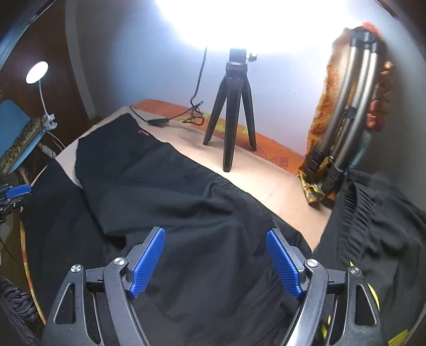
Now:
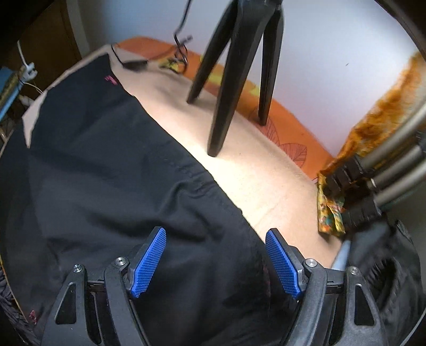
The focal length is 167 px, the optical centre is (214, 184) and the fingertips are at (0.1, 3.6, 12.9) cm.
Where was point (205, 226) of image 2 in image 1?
[232, 202]
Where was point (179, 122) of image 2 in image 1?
[201, 156]
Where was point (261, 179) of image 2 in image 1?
[260, 179]
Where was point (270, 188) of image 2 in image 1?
[267, 183]
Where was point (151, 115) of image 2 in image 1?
[182, 153]
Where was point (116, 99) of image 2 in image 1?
[153, 145]
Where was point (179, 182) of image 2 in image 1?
[211, 182]
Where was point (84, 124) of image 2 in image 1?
[131, 160]
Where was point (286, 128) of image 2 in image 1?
[270, 149]
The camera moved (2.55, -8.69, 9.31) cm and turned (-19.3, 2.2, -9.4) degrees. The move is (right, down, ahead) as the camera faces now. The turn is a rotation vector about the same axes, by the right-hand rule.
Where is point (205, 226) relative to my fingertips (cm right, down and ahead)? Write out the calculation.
Same point in image 1: (232, 202)
Lens distortion: small
Corrected for the turn = (232, 202) rotated by (19.3, -2.2, 9.4) degrees = (227, 148)
Disparity in y = 148 - 226 = -78 px
Pixels from centre = 148 - 184 = -36 px
Depth = (focal length * move down - pixels from centre * move ahead) / disparity = (167 * (-8.69) - (-36) * 9.31) / (-78) = (-1451.23 - (-335.16)) / (-78) = -1116.07 / (-78) = 14.3 cm
Right of the camera = (x - centre x) * depth / focal length = (205 - 214) * 14.3 / 167 = -0.8 cm
Down from the camera = (y - centre y) * depth / focal length = (226 - 184) * 14.3 / 167 = 3.6 cm
Offset = (right, down, depth) - fingertips = (-0.8, 3.6, 14.3) - (0.1, 3.6, 12.9) = (-0.9, 0.0, 1.4) cm
Between the fingers? maybe
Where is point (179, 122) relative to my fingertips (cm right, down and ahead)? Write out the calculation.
Same point in image 1: (201, 156)
Lens distortion: too large to triangulate
Depth ~ 19.6 cm
Right of the camera ~ -4.4 cm
Down from the camera ~ -7.8 cm
Offset = (right, down, depth) - fingertips = (-4.4, -7.8, 19.6) - (0.1, 3.6, 12.9) = (-4.5, -11.4, 6.7) cm
Between the fingers? no
